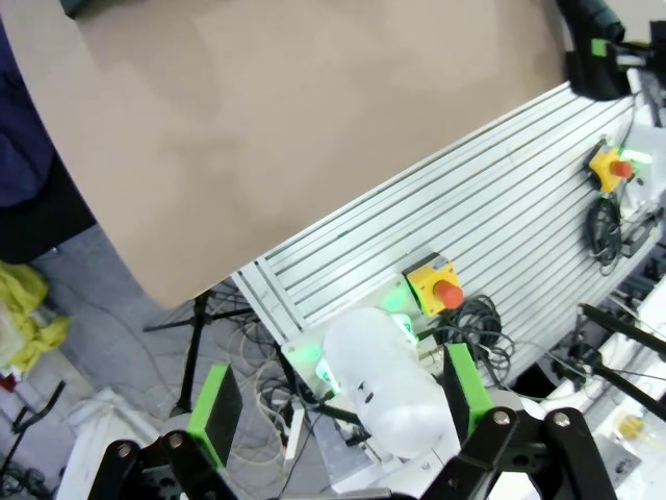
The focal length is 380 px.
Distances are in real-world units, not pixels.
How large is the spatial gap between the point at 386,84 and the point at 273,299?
1.211ft

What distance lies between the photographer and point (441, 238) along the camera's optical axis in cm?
65.1

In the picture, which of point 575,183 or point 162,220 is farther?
point 575,183

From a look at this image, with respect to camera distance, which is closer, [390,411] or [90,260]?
[390,411]

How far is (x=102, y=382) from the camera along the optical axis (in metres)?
1.349

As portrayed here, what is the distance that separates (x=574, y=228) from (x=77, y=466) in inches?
72.65

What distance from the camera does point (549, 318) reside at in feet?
2.606

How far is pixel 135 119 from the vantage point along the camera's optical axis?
34.8cm

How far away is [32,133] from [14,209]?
0.196 metres

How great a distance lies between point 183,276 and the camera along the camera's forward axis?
0.414 metres

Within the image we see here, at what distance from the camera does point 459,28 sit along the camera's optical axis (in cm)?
40.7

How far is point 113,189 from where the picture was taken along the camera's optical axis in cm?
36.3

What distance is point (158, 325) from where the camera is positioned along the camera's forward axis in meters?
1.348

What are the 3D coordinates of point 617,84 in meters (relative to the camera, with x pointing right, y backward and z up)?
(0.402, -0.390, 0.247)

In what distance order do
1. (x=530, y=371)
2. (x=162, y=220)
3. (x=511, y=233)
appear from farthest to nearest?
1. (x=530, y=371)
2. (x=511, y=233)
3. (x=162, y=220)

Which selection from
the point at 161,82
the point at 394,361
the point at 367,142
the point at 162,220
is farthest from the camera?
the point at 394,361

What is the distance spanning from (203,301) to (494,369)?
2.665 feet

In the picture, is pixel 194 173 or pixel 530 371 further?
pixel 530 371

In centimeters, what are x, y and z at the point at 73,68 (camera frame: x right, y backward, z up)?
(-29.2, -30.7, 21.0)

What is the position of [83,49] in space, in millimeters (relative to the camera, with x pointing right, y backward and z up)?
(-280, -304, 230)

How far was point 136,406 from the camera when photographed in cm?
142.2

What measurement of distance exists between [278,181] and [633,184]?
0.858 m

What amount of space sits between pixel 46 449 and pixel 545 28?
2.467 m
